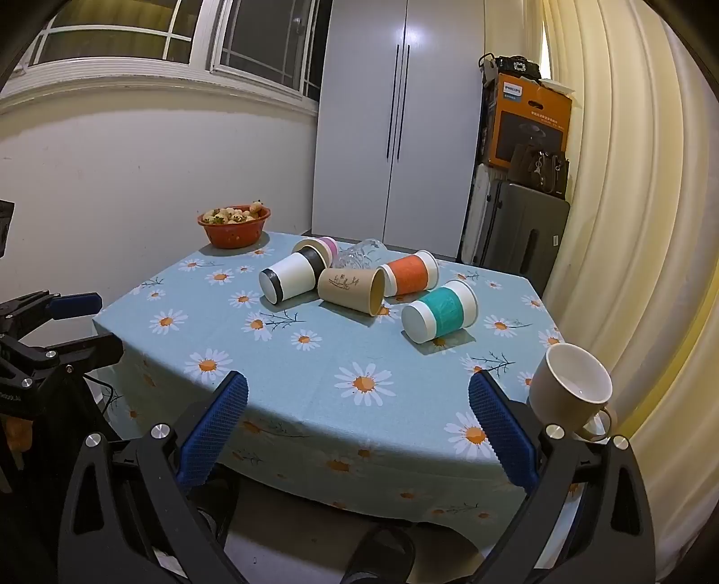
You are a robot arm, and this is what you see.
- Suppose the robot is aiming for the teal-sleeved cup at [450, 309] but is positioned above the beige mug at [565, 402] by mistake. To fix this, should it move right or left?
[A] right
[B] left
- B
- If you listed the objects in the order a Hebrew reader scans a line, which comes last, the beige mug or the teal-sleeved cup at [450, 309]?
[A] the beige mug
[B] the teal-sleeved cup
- B
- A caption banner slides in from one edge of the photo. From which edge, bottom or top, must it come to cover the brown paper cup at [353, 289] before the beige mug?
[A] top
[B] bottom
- A
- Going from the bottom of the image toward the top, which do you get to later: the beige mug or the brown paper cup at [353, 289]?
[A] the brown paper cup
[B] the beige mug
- A
